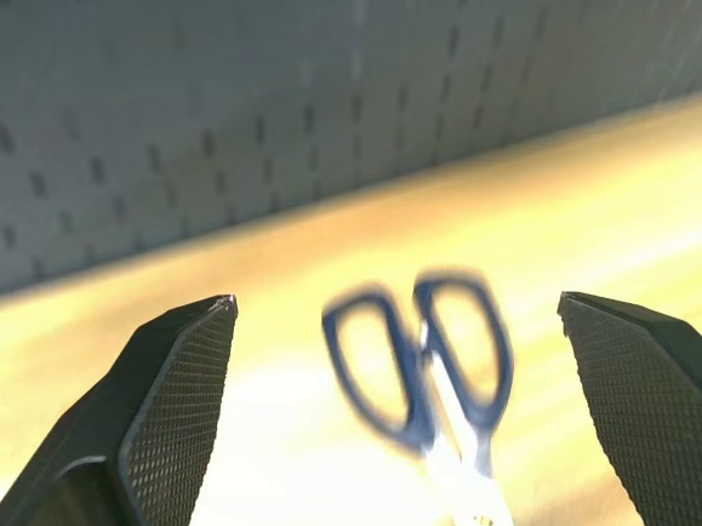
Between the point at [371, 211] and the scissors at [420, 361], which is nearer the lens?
The scissors at [420, 361].
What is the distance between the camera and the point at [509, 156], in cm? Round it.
About 30 centimetres.
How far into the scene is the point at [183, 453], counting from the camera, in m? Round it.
About 0.07 metres.
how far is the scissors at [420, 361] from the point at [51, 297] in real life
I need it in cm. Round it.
About 19 centimetres.
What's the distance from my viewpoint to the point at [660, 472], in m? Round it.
About 0.07 metres.
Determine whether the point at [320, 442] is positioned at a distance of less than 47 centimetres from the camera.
Yep.
